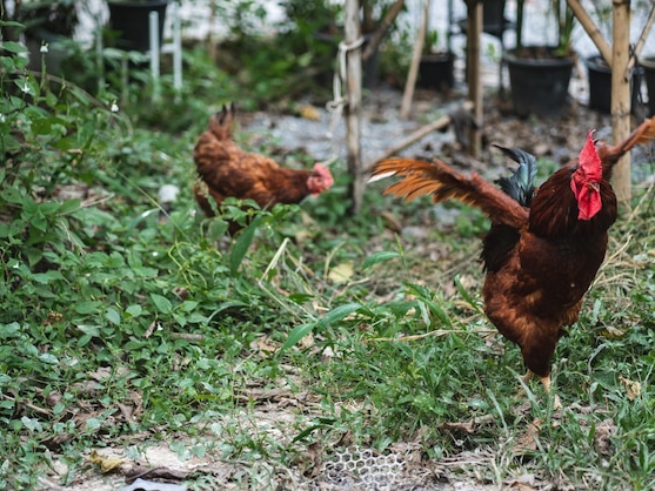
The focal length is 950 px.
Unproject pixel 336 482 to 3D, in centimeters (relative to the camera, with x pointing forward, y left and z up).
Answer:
(314, -3, -79)

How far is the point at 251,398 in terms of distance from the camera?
3536 millimetres

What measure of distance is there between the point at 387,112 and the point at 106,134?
10.9 ft

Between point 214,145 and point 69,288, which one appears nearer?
point 69,288

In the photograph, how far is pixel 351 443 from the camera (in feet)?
10.9

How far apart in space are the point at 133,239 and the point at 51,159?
61 centimetres

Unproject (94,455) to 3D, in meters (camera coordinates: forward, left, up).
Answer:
(3.21, 0.79, -0.71)

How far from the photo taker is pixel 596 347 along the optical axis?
153 inches

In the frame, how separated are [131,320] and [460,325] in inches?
54.7

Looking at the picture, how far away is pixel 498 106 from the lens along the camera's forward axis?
800 cm

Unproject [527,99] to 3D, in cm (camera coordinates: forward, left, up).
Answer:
(761, -161, 118)

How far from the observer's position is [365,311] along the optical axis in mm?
3948

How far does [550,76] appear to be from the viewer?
7.49 m

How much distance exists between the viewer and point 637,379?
11.9 feet

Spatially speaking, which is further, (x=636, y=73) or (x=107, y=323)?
(x=636, y=73)

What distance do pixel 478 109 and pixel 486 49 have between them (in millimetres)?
3151

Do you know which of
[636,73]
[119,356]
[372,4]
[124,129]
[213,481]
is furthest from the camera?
[372,4]

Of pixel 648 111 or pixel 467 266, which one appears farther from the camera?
pixel 648 111

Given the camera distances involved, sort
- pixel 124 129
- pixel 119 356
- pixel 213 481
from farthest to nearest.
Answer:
pixel 124 129 → pixel 119 356 → pixel 213 481

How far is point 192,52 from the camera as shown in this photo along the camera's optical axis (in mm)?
8349

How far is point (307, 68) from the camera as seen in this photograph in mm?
8455

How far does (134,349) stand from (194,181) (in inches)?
57.4

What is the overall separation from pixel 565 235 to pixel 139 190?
245cm
